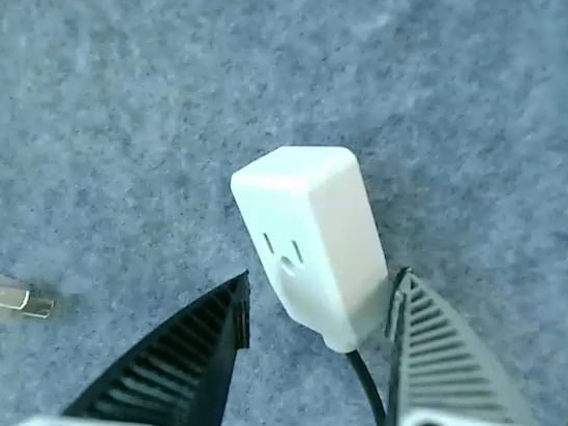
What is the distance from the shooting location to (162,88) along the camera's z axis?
5.31 inches

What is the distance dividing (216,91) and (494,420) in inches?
4.04

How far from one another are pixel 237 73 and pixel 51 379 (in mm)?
137

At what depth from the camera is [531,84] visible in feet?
0.38

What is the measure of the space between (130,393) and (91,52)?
3.87 inches

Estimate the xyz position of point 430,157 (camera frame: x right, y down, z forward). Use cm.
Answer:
(3.9, -1.5, 12.6)

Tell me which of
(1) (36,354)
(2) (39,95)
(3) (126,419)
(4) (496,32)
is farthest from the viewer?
(1) (36,354)

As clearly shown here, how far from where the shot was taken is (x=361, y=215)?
0.355ft

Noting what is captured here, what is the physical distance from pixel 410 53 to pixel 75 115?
99 mm

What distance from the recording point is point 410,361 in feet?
0.31

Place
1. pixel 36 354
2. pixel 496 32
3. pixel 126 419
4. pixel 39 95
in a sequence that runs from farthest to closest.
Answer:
pixel 36 354 > pixel 39 95 > pixel 496 32 > pixel 126 419

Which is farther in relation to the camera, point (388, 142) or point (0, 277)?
point (0, 277)

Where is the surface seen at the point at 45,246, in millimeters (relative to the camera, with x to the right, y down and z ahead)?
(-82, 12, 160)

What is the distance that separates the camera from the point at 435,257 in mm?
133

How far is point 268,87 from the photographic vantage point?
0.13 m

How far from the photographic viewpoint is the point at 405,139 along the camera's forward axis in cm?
12.6

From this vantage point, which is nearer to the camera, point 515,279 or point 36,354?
point 515,279

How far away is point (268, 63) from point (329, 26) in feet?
0.06

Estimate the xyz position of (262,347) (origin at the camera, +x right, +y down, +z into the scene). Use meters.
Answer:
(-0.007, 0.045, 0.154)

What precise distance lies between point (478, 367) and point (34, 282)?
0.15 m

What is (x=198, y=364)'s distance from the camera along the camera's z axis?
9.6 centimetres

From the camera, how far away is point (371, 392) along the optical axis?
0.14 m
